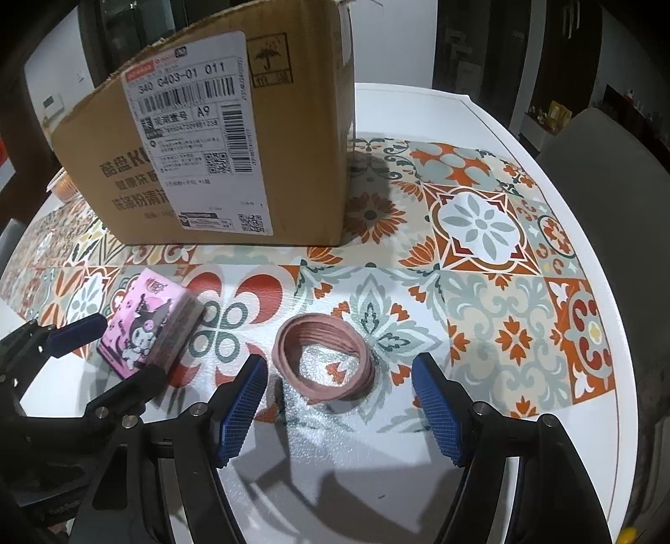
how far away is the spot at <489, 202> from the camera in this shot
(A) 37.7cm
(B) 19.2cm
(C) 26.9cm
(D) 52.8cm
(B) 19.2cm
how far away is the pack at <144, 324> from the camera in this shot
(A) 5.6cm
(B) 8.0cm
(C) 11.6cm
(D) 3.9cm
(C) 11.6cm
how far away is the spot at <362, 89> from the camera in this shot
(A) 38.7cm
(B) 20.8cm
(A) 38.7cm
